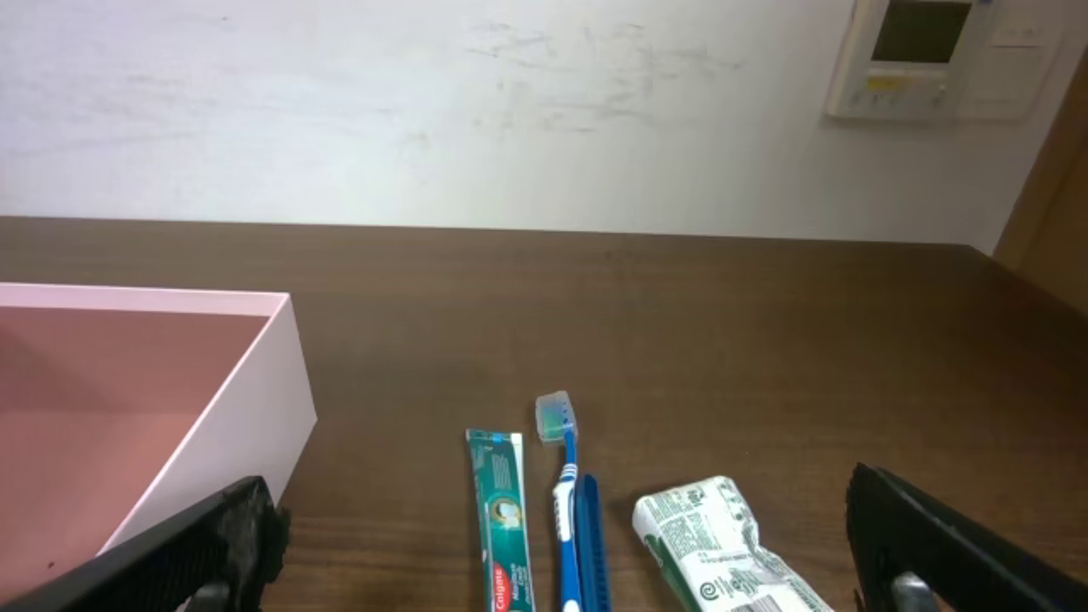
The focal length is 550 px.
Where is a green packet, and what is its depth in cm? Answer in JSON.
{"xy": [493, 447], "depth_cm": 31.8}
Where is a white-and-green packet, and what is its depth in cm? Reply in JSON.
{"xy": [726, 577], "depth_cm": 23.5}
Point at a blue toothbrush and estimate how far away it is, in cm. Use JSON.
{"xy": [556, 427], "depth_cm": 33.5}
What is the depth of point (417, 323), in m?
0.449
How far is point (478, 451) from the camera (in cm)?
31.4
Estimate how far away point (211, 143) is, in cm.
56.4
